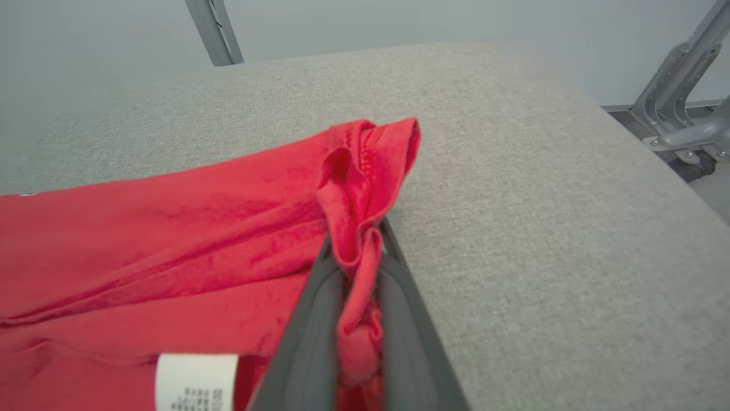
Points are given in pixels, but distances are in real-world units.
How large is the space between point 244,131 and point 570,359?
0.23 m

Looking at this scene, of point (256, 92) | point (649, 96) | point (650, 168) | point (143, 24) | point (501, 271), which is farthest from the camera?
point (649, 96)

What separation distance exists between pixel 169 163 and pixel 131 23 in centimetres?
51.3

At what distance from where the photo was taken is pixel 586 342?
4.36 inches

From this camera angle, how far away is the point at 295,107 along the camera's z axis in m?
0.22

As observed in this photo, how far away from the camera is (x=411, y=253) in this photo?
0.14 meters

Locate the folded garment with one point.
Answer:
[170,229]

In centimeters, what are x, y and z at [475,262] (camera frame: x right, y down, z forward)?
(5.5, 2.9, 13.4)

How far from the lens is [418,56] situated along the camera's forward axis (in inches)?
11.28

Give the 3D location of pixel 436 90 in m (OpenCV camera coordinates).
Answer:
(0.061, -0.094, 0.234)

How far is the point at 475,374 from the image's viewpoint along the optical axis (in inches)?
4.15

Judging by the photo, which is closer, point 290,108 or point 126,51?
point 290,108

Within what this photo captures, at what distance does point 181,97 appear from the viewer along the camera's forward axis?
24.7 cm

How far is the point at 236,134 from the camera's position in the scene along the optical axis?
0.656 ft

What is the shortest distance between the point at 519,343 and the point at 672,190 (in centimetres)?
15.4

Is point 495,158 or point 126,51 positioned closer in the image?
point 495,158

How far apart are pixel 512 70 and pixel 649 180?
0.15m

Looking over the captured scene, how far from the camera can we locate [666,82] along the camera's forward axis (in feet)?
1.97
